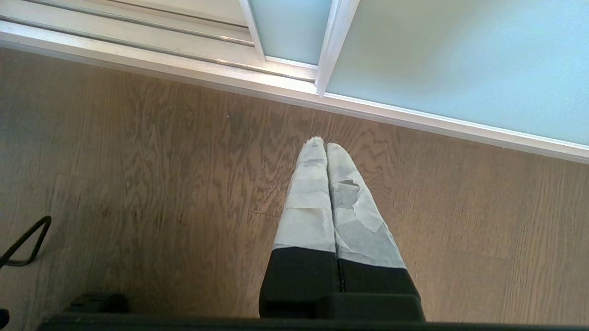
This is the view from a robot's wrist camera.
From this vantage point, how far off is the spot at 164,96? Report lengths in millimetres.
Relative to the camera, the spot at 164,96 sits at a depth of 588 mm.

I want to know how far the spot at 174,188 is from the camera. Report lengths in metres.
In camera coordinates, the spot at 174,188 has a depth of 0.590 m.

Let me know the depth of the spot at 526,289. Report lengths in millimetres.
In camera coordinates, the spot at 526,289 has a depth of 614 mm.

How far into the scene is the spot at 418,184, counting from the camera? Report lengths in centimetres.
From the lens, the spot at 418,184 is about 60.6 cm away.

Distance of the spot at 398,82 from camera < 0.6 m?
Yep.

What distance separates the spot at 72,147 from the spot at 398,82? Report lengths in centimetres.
The distance separating the spot at 72,147 and the spot at 398,82 is roughly 62.1 cm.

